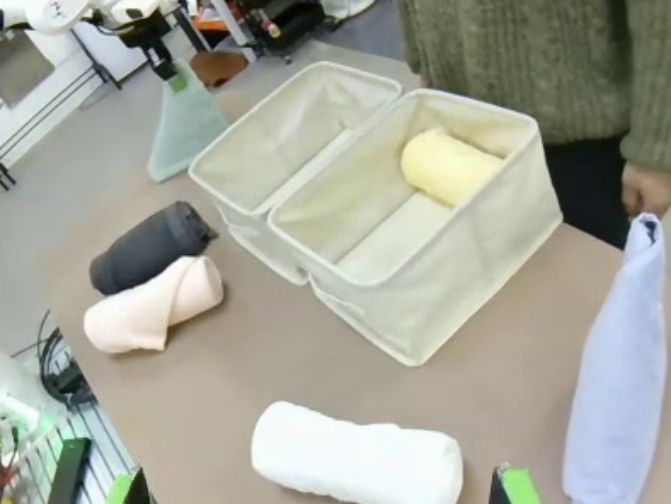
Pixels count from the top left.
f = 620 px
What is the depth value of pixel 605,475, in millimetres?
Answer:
~480 millimetres
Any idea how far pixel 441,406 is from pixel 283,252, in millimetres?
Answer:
~290 millimetres
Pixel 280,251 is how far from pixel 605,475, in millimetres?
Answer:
~481 millimetres
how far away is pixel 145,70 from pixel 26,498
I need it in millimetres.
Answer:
~3682 millimetres
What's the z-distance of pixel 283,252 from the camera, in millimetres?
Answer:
~799 millimetres
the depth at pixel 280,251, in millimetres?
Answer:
~795 millimetres
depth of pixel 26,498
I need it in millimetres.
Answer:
~979 millimetres
